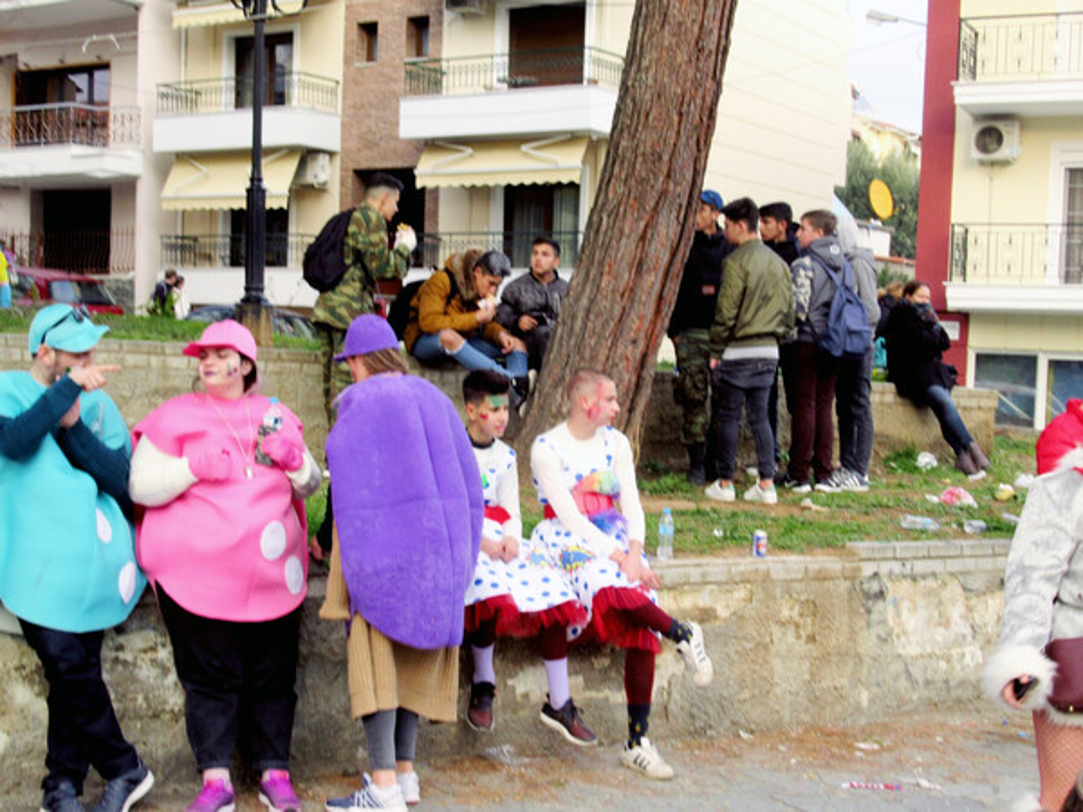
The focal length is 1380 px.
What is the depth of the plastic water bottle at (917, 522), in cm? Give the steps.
Edges: (899, 521), (939, 525)
Physical span ≈ 26.6 cm
Span in pixels = √((939 − 899)² + (525 − 521)²) = 40 px
Distance from the camera = focal length × physical span ÷ span in pixels = 1380 × 26.6 ÷ 40 = 917.7 cm
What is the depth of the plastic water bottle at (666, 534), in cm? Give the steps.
Edges: (666, 507), (664, 561)
Physical span ≈ 27.7 cm
Span in pixels = √((666 − 664)² + (561 − 507)²) = 54 px
Distance from the camera = focal length × physical span ÷ span in pixels = 1380 × 27.7 ÷ 54 = 707.9 cm
